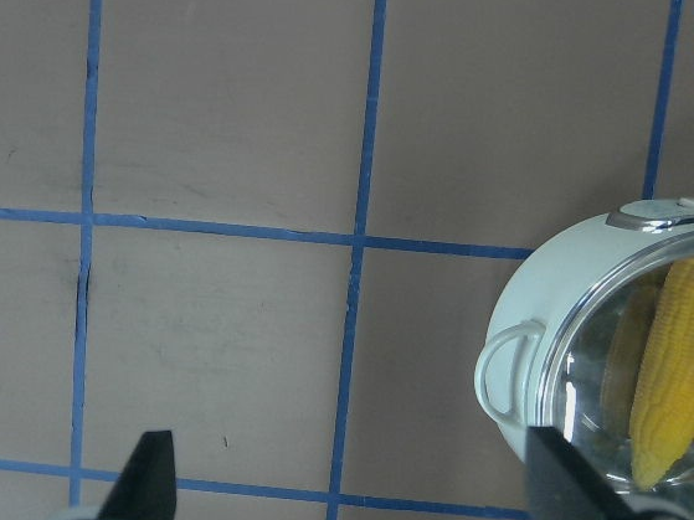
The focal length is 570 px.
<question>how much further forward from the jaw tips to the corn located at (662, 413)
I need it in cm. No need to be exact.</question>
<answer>25 cm</answer>
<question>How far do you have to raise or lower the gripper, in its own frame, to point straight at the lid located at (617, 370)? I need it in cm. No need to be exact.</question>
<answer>down: 9 cm</answer>
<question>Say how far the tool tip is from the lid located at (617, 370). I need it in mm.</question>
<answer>405 mm</answer>
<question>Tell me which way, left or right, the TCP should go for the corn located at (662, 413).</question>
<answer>right</answer>
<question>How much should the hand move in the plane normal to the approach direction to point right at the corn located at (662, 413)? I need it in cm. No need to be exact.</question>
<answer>right: 25 cm / down: 10 cm</answer>
